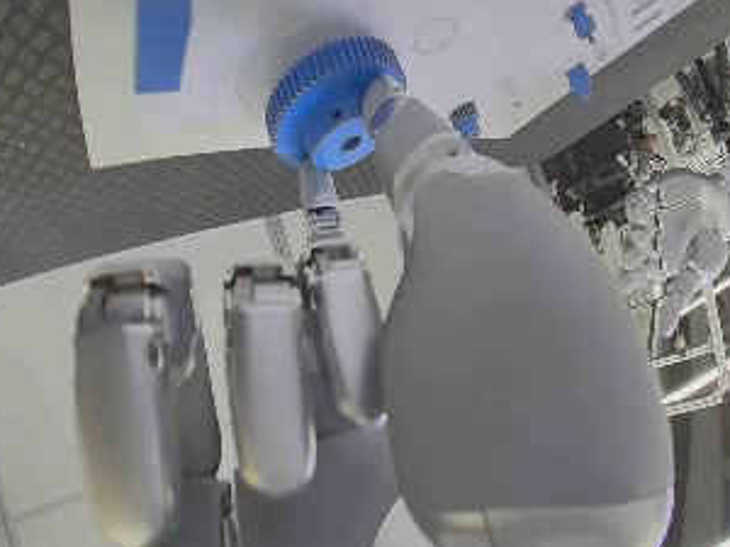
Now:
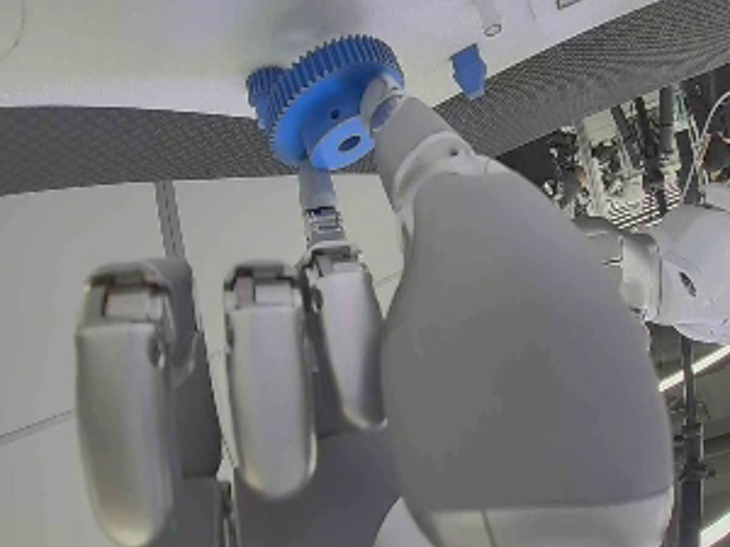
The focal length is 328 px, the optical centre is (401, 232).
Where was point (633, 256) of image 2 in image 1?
[709, 191]
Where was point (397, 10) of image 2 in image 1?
[544, 56]
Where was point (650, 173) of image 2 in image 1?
[718, 125]
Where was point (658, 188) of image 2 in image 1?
[726, 137]
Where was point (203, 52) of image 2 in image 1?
[436, 98]
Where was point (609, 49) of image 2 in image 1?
[668, 36]
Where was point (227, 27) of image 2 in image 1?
[457, 82]
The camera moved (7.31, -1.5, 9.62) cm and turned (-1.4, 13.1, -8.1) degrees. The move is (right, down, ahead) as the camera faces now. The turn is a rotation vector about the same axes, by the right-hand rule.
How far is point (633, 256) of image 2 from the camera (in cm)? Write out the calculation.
In image 1: (709, 191)
Lens distortion: too large to triangulate
Depth by eye ≈ 21.1 cm
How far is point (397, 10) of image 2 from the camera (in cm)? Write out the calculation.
In image 1: (544, 56)
Lens distortion: too large to triangulate
Depth by eye ≈ 14.5 cm
